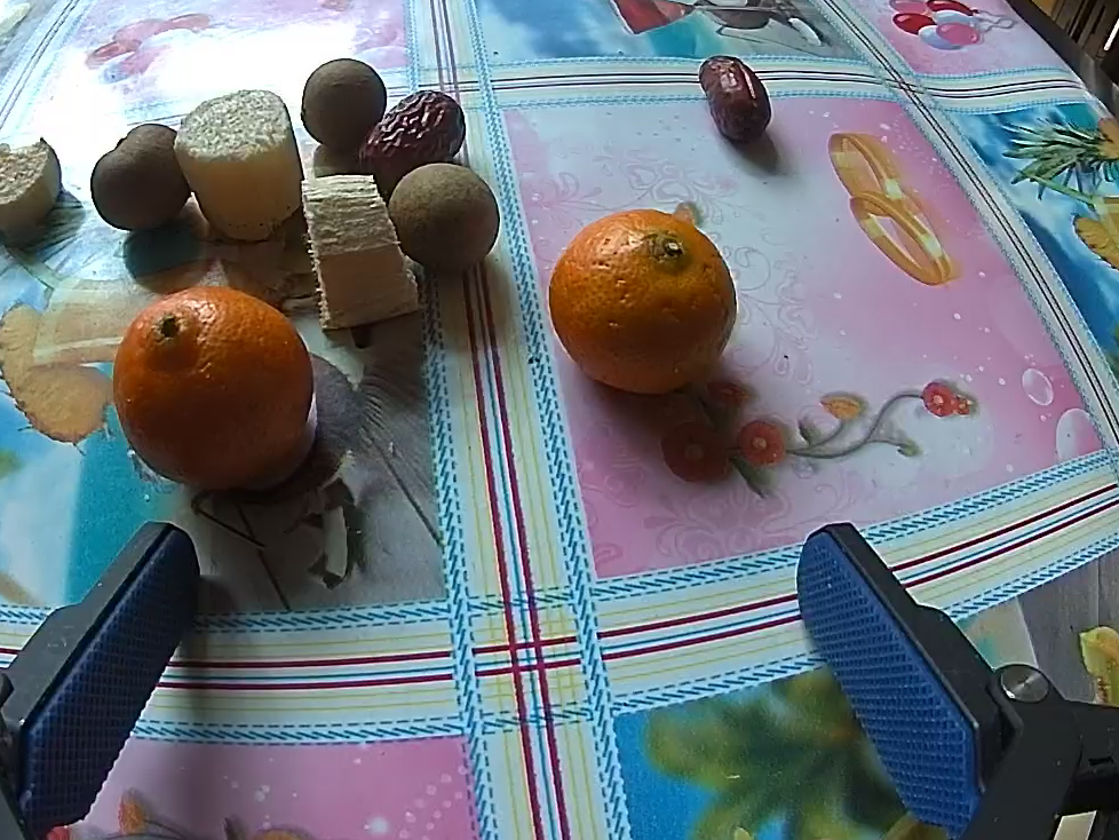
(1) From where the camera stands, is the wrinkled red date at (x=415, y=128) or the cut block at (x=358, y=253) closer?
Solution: the cut block
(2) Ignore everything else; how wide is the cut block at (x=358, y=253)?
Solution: 16 millimetres
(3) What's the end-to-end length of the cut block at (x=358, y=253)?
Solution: 28 millimetres
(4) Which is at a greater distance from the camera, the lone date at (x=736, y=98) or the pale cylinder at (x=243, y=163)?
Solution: the lone date
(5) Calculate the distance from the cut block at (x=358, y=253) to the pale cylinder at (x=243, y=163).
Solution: 37 millimetres
